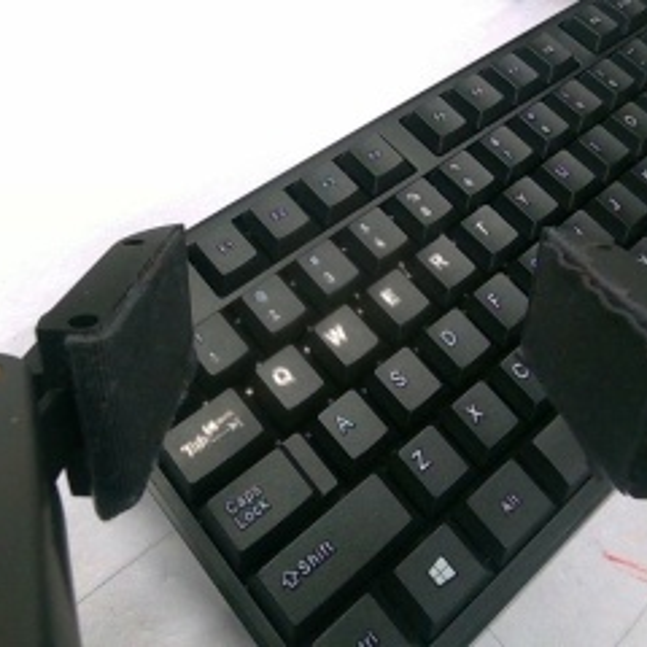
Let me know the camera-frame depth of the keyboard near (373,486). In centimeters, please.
14 cm, roughly.
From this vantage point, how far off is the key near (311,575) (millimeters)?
I'd say 129 mm.
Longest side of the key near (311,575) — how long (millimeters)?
It measures roughly 37 mm.
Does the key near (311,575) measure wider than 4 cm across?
no
